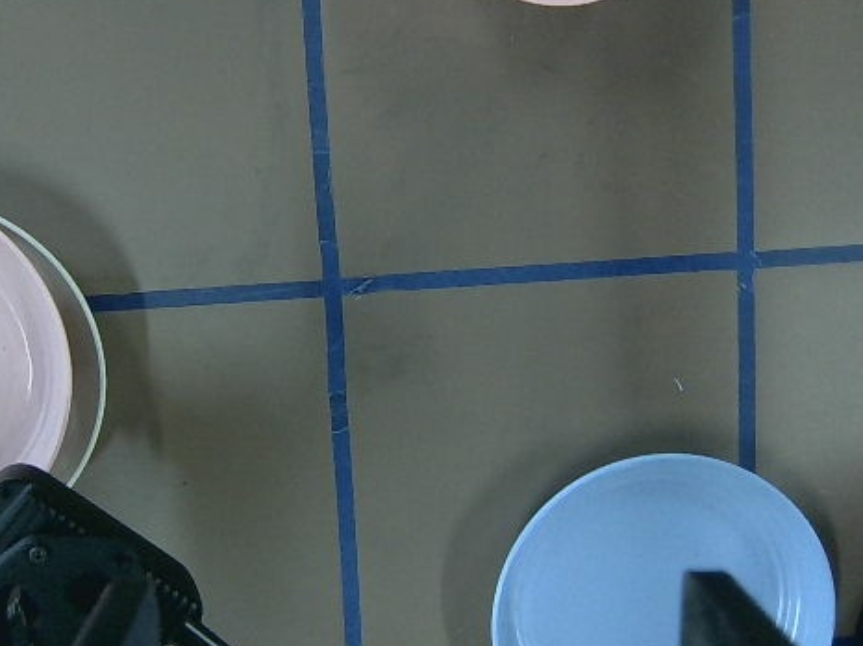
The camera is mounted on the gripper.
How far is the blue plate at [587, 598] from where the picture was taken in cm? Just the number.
51.2
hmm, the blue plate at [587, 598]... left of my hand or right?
right
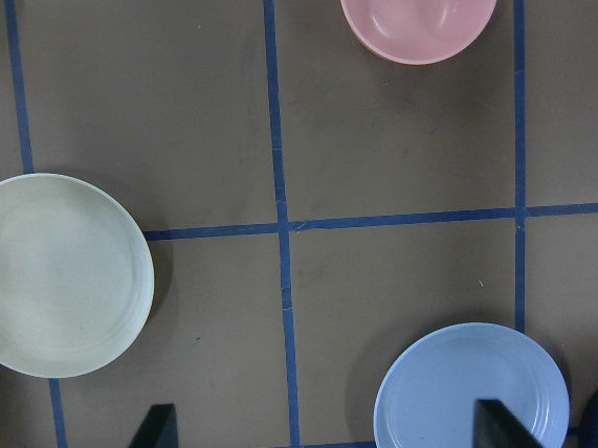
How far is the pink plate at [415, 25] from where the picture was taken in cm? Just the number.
45.7
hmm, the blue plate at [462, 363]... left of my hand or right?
right
